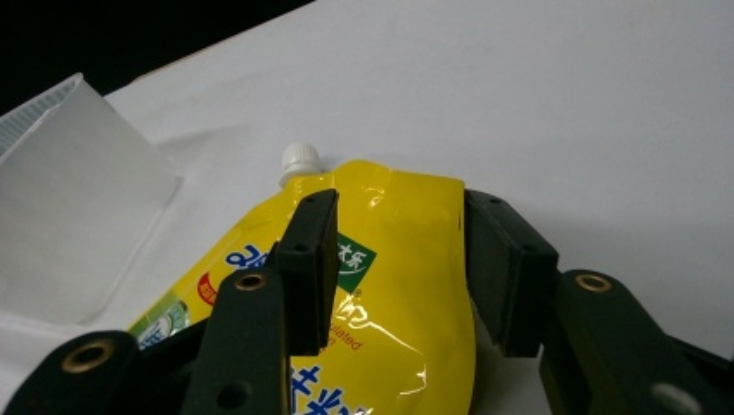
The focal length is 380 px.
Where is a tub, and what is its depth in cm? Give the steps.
Location: (70, 197)
Edge pixels: (90, 87), (90, 320)
Apparent size = 320 - 87 = 233 px
Physical size ≈ 14.6 cm
Distance from the camera = focal length × physical size / apparent size = 380 × 14.6 / 233 = 23.8 cm
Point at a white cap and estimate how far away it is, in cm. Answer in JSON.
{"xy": [302, 159], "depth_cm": 20.0}
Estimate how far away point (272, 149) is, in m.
0.252
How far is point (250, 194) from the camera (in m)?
0.234
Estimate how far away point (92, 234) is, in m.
0.230
